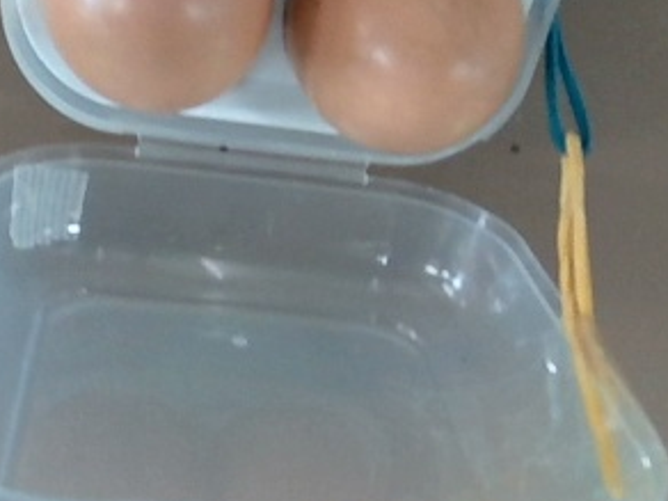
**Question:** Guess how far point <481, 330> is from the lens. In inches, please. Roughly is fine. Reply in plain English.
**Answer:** Seen from the camera, point <481, 330> lies at a depth of 9 inches.

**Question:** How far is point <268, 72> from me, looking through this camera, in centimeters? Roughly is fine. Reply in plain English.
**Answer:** Point <268, 72> lies at roughly 19 centimeters from the camera.

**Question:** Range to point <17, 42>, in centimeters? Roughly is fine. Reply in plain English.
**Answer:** In this image, the depth of point <17, 42> is roughly 18 centimeters.

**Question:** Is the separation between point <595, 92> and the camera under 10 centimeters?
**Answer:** No.

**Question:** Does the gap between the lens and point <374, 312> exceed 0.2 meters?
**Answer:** Yes.

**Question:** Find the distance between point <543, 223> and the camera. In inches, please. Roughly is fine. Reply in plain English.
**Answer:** Measured from the camera, point <543, 223> is 10 inches away.

